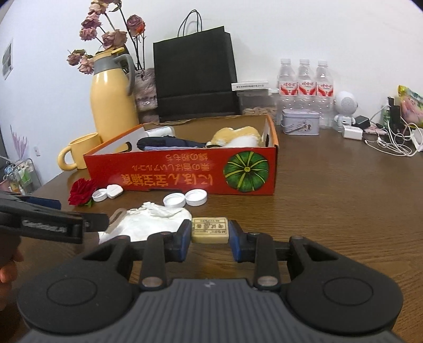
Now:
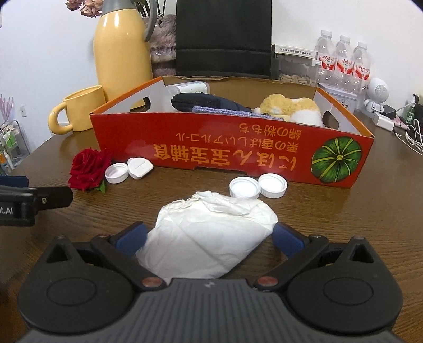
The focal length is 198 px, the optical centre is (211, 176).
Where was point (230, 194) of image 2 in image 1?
[164, 205]
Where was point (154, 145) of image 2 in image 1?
[122, 175]
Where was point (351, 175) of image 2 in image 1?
[266, 183]
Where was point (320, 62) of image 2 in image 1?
[277, 90]
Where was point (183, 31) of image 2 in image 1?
[161, 82]
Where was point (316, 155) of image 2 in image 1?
[226, 170]
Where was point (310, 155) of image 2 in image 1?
[221, 171]
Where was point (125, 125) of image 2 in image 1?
[103, 162]
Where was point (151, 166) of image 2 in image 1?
[121, 190]
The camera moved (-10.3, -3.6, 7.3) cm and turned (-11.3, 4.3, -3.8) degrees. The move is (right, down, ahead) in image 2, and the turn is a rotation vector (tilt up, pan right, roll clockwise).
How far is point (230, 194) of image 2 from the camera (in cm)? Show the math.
In image 1: (164, 205)
Lens distortion: small
Without the rotation = (164, 205) rotated by (11.3, -4.3, 3.8) degrees = (148, 162)
Shift in x = 148 - 230 = -82 px
Pixels from centre = 148 - 211 = -63 px
Depth = (focal length · move right - pixels from centre · move ahead) / shift = (198 · (-10.3) - (-63) · 7.3) / (-82) = (-2039.4 - (-459.9)) / (-82) = -1579.5 / (-82) = 19.3 cm
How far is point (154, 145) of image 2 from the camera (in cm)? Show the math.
In image 1: (122, 175)
Lens distortion: too large to triangulate
Estimated depth ≈ 21.1 cm
